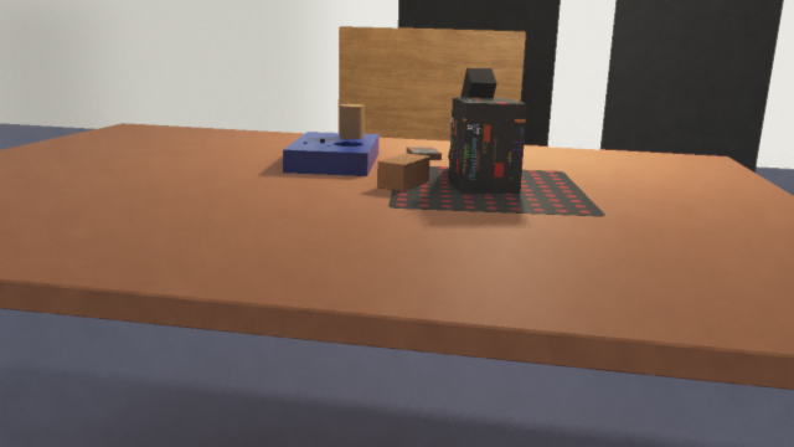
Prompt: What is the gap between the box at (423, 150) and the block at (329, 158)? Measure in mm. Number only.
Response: 54

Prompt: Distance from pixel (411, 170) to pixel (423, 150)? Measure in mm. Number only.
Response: 274

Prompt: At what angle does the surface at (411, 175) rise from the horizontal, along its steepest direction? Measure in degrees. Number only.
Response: 90

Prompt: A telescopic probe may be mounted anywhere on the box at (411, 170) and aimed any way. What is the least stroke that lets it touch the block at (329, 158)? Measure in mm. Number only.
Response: 57

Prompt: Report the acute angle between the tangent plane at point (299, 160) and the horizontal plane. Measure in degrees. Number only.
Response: 90

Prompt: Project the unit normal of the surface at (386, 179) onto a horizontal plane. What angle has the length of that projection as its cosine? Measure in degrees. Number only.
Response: 0

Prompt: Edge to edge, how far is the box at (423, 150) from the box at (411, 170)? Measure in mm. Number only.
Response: 167

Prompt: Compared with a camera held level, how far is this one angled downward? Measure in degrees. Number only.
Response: 15

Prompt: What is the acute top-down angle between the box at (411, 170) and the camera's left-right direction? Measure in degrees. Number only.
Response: 62

